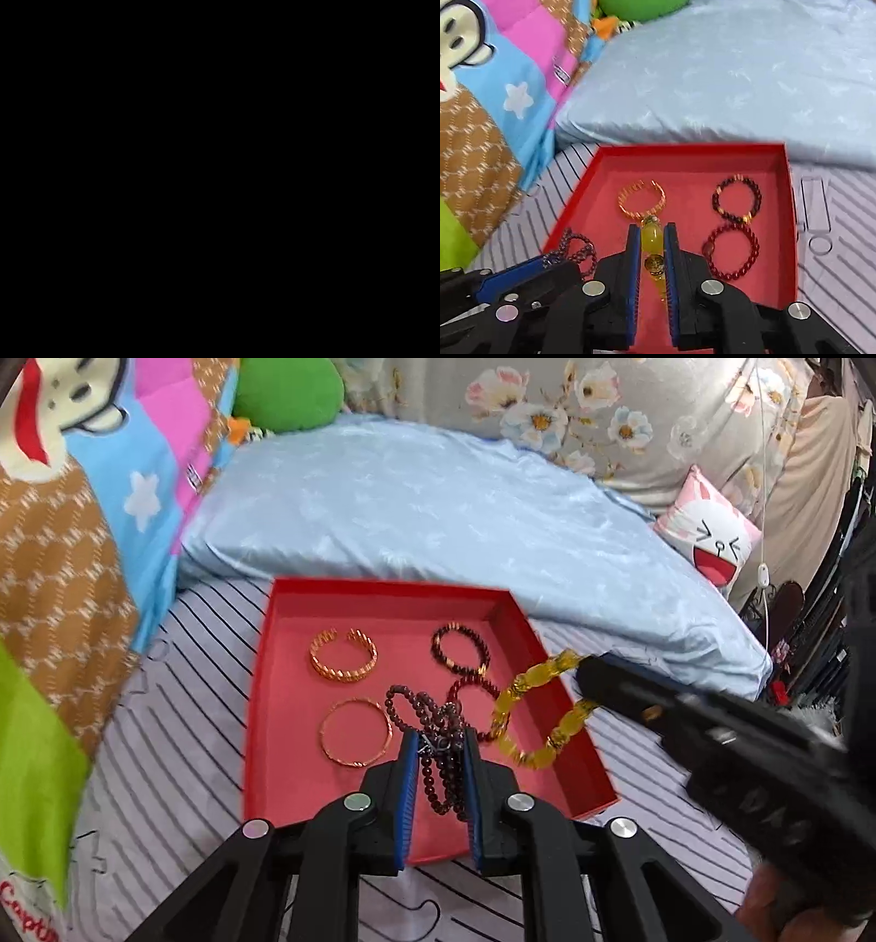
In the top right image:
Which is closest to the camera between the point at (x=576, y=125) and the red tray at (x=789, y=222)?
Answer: The red tray at (x=789, y=222)
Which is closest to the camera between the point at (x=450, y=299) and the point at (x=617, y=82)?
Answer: The point at (x=450, y=299)
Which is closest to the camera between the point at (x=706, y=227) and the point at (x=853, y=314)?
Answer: The point at (x=853, y=314)
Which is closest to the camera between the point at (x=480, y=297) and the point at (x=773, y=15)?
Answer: The point at (x=480, y=297)
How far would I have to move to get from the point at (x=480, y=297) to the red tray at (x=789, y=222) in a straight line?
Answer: About 9.8 in
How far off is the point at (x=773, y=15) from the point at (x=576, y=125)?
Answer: About 24.8 in
